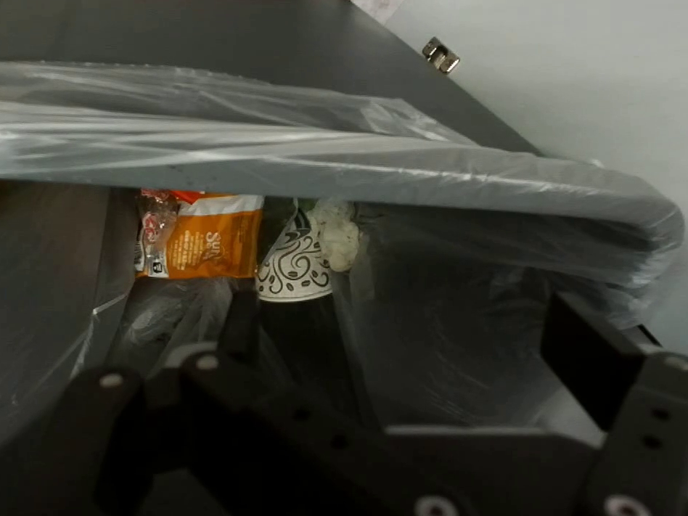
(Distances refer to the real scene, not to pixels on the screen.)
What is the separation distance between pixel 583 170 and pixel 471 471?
20.2 cm

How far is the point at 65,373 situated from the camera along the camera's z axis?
33.5 centimetres

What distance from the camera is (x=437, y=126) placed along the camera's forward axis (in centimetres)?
23.8

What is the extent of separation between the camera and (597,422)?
0.14 metres

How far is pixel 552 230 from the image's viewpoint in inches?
12.87

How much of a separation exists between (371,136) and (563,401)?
0.26m

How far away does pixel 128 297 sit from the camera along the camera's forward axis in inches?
17.29

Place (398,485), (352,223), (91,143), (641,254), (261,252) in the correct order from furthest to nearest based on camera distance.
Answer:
(352,223) → (261,252) → (641,254) → (91,143) → (398,485)

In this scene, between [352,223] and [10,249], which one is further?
[352,223]

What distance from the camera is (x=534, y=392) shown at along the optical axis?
0.36m

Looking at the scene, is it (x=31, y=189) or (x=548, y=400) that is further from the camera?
(x=548, y=400)

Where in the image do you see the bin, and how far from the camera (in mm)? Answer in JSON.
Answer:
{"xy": [267, 170], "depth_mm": 178}

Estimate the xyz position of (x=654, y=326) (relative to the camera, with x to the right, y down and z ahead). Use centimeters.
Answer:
(17.6, 3.9, 31.9)

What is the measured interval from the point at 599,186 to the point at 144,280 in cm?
34.9

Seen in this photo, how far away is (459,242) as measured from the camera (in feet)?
1.23

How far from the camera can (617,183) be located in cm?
25.9

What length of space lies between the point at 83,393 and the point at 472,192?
0.17 m

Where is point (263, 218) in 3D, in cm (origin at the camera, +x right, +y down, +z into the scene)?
(-6.5, -3.2, 42.2)
